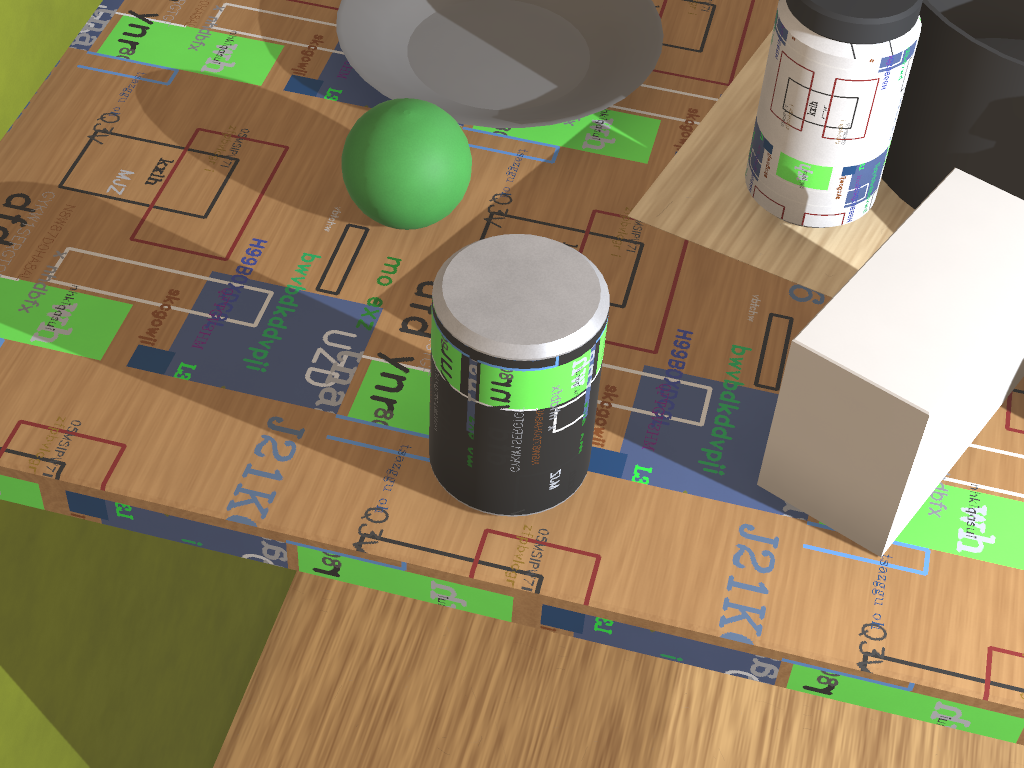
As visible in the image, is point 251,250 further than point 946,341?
Yes

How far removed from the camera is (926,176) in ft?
2.974

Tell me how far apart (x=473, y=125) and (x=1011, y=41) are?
344mm

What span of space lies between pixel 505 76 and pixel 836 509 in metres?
0.350

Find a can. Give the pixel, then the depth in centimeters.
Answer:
[515,372], 69.7 centimeters

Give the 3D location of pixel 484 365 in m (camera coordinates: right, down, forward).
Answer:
(-0.011, -0.008, 0.698)

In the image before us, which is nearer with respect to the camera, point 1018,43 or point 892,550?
point 892,550

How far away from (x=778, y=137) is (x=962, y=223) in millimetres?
134

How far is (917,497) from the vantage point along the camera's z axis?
2.510 feet

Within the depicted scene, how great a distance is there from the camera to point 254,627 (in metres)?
1.691

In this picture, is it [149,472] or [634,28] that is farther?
[634,28]

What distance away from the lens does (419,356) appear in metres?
0.835

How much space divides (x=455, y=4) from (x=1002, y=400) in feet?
1.343

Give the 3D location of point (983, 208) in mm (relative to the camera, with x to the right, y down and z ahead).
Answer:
(214, -80, 781)

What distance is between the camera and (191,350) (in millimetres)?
830

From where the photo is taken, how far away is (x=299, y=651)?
5.728ft

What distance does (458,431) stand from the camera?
2.417ft

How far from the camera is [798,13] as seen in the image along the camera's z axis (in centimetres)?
82.9

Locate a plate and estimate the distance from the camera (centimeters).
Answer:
(503, 55), 99.5 centimeters
